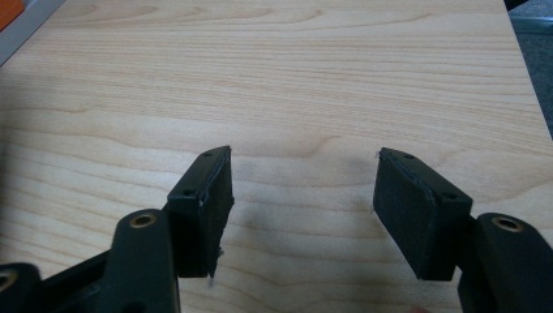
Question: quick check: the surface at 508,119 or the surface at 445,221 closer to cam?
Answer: The surface at 445,221.

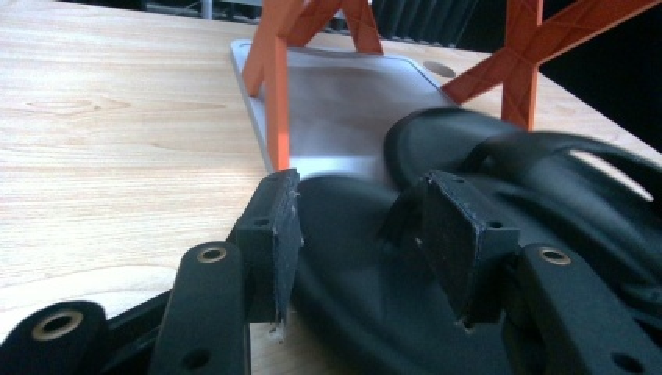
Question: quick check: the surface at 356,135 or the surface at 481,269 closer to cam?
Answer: The surface at 481,269.

